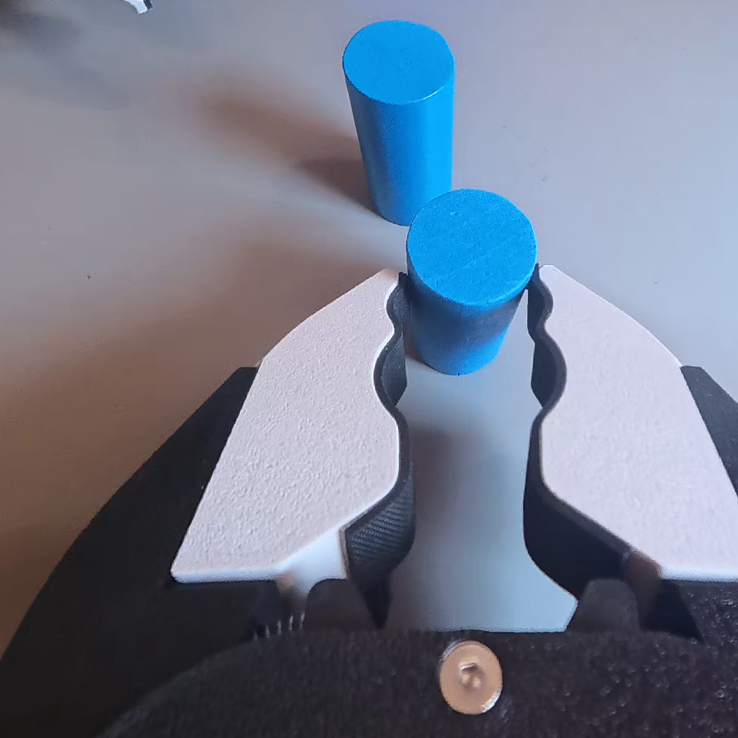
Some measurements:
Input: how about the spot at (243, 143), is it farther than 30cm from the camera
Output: no
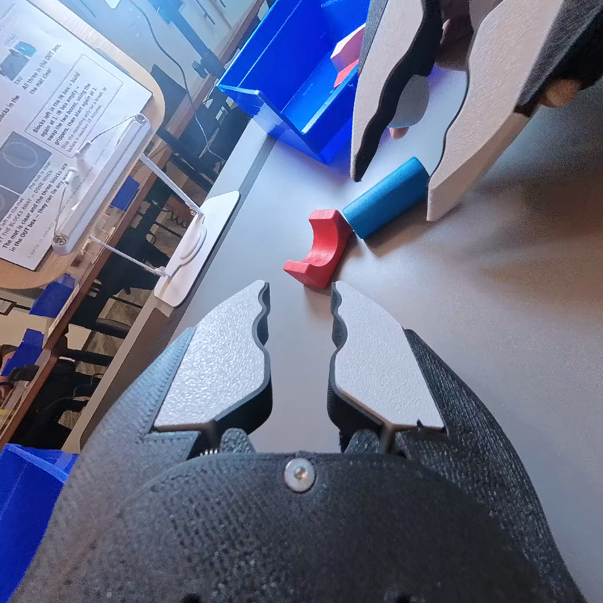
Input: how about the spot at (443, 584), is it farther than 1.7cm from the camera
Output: yes
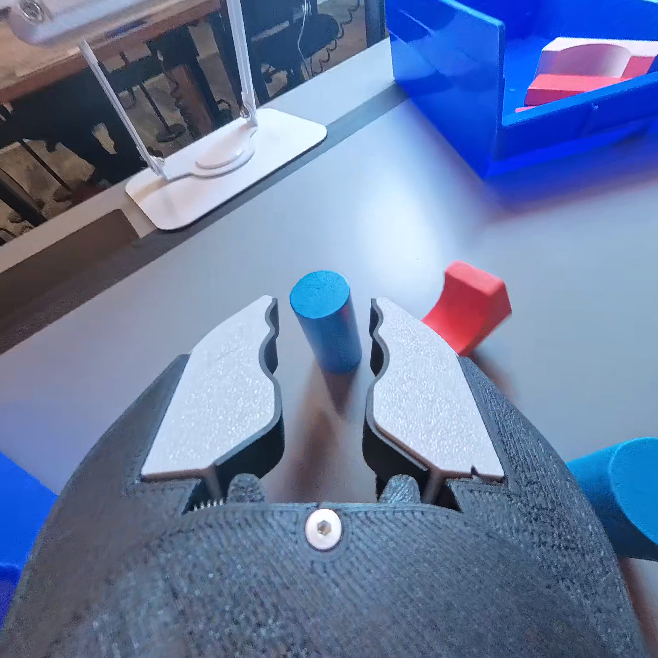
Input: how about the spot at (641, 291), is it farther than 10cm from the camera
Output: yes
